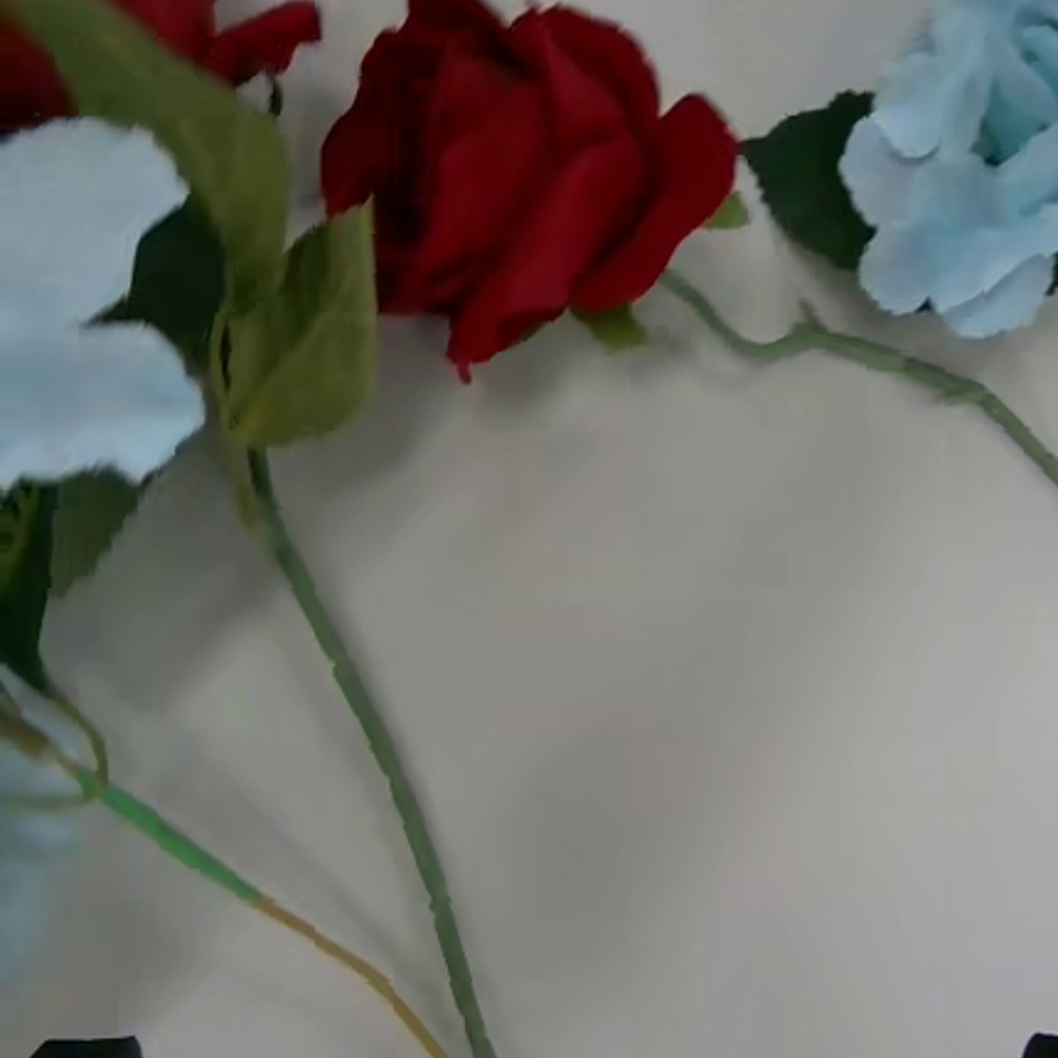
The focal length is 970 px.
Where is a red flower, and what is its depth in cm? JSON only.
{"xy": [527, 158], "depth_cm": 18.9}
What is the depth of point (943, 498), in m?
0.32
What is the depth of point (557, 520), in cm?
26.1
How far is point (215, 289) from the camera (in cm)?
17.8
